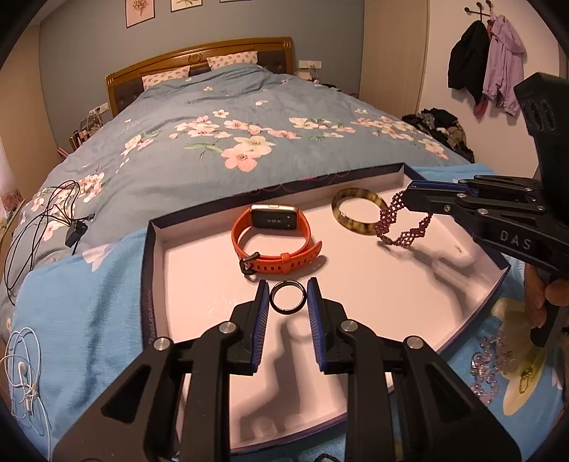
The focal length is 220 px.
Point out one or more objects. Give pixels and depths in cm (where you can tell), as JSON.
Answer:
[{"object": "orange smart band", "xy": [272, 217]}, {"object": "black ring", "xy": [289, 312]}, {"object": "clear bead bracelet", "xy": [491, 363]}, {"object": "amber bangle", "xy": [352, 223]}, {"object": "shallow box tray", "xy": [154, 270], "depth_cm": 14.9}]

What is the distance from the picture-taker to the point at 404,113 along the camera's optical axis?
163.3 centimetres

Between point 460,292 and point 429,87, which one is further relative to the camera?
point 429,87

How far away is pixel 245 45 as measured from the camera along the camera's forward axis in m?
1.412

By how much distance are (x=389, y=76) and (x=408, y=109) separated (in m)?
0.420

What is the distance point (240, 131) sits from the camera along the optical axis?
0.517 metres

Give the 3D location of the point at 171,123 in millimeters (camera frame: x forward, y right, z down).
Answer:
(574, -372, -341)

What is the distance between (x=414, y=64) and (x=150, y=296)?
87.14 inches

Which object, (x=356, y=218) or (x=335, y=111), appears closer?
(x=356, y=218)

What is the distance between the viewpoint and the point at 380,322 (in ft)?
0.449

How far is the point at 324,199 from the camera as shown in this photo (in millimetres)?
224

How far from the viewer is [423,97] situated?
1343mm

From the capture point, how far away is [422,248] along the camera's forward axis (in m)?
0.184

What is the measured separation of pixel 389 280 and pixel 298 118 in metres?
0.728

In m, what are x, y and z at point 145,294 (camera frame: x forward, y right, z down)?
(0.122, -0.096, 0.045)

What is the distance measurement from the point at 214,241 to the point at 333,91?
123.0 centimetres

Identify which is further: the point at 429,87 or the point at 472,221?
the point at 429,87

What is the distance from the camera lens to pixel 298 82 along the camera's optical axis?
127.4 centimetres
